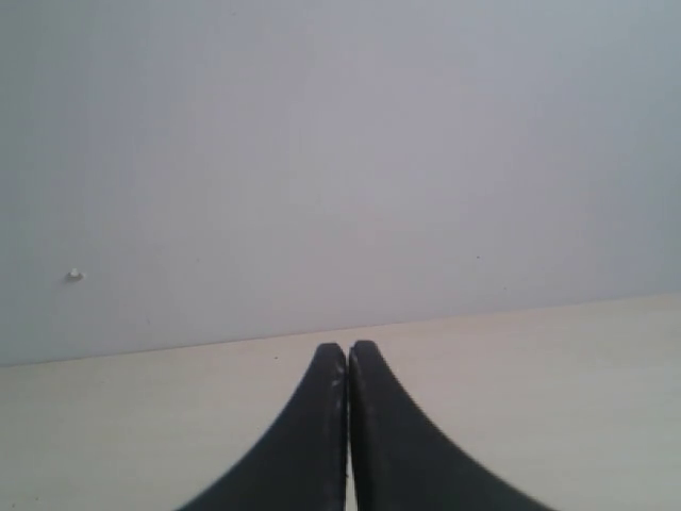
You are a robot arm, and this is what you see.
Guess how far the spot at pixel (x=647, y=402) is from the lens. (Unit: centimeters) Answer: ~47.8 centimeters.
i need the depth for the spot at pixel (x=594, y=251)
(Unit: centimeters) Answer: ~65.1 centimeters.
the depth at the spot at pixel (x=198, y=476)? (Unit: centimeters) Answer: ~47.2 centimeters.
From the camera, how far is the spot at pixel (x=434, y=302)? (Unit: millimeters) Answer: ~691 millimeters.
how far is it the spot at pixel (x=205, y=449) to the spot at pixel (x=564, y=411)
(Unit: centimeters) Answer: ~33.8 centimeters.
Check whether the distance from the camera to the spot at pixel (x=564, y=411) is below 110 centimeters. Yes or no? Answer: Yes.
